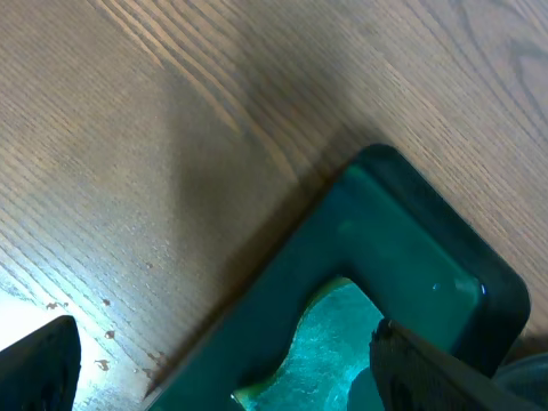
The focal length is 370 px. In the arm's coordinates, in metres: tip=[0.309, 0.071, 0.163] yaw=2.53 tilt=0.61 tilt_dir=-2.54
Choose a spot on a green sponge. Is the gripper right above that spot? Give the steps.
Green sponge: pixel (321, 377)
Going straight down, the gripper lands at: (166, 279)
Gap right in the image: about 0.104 m
Gap up in the image: about -0.064 m
Image right, in the arm's axes = (cos(yaw), sin(yaw)) = (cos(2.53), sin(2.53)) = (-0.819, 0.574)
Image up, in the arm's axes = (-sin(yaw), cos(yaw)) = (-0.574, -0.819)
Move = gap right * image right + gap up * image up = 0.104 * (-0.819, 0.574) + (-0.064) * (-0.574, -0.819) = (-0.048, 0.112) m
Goal = tip + move = (0.309, 0.071) + (-0.048, 0.112) = (0.261, 0.183) m
Length of the move = sqrt((-0.048)^2 + 0.112^2) = 0.122 m
Lined up (within 0.02 m)? 0.122 >= 0.02, so no
